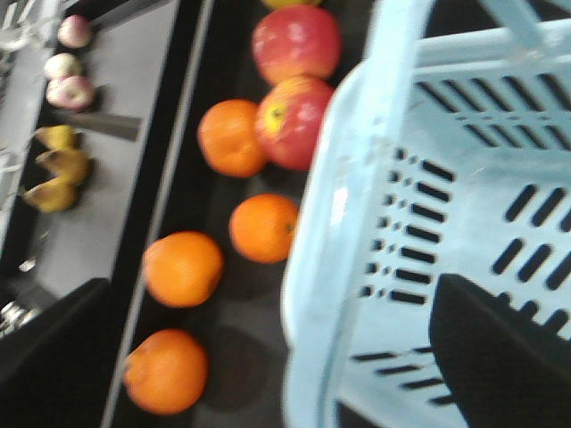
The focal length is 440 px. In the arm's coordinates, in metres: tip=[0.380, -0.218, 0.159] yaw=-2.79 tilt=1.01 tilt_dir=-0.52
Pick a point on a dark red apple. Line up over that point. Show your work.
Dark red apple: at (296, 40)
Where the gripper would land: (305, 308)
Error right in the image ≈ -0.158 m
Error up in the image ≈ 0.278 m
Image right, in the arm's axes = (cos(yaw), sin(yaw)) = (cos(-2.79), sin(-2.79)) = (-0.939, -0.344)
Image up, in the arm's axes = (-sin(yaw), cos(yaw)) = (0.344, -0.939)
Move = error right × image right + error up × image up = -0.158 × (-0.939, -0.344) + 0.278 × (0.344, -0.939) = (0.244, -0.207) m
Target = tip + move = (0.380, -0.218) + (0.244, -0.207) = (0.624, -0.425) m
Length of the move = √(0.244² + (-0.207)²) = 0.320 m
Lined up already (within 0.02 m)? 0.320 ≥ 0.02, so no
